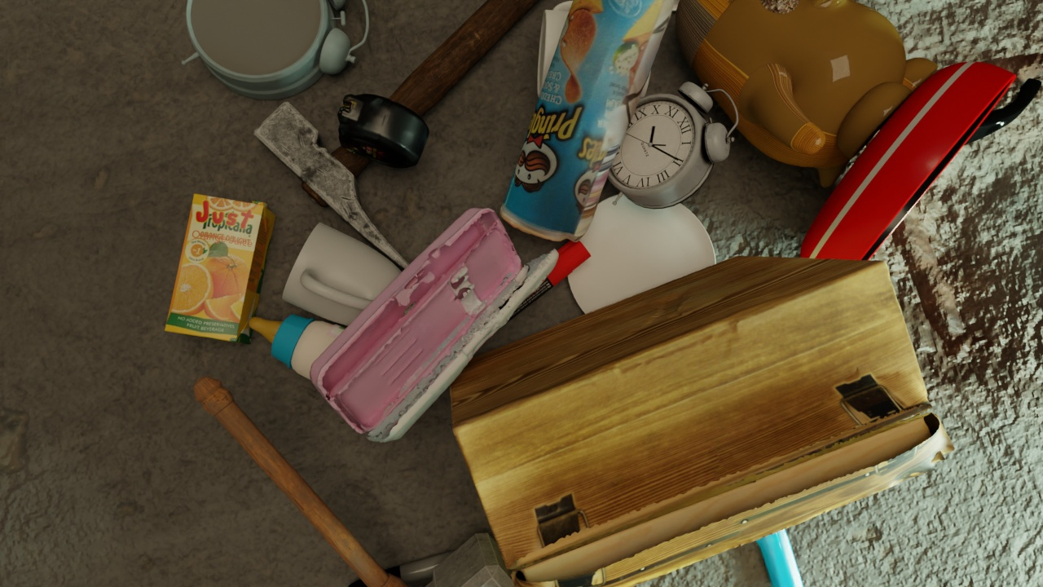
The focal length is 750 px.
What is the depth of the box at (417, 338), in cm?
57.1
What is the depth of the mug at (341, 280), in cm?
60.5
